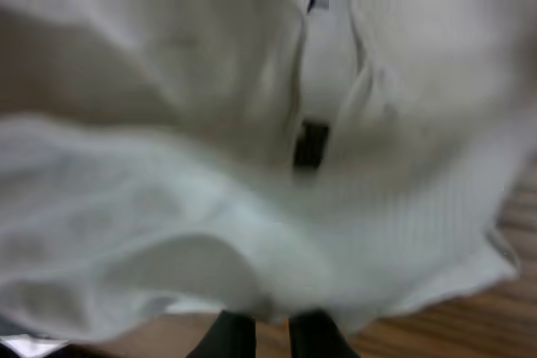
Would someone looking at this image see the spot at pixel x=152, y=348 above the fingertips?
no
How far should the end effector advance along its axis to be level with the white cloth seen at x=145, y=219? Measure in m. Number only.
0.010
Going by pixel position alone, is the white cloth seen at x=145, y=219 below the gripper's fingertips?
no
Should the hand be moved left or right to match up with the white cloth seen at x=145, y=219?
left
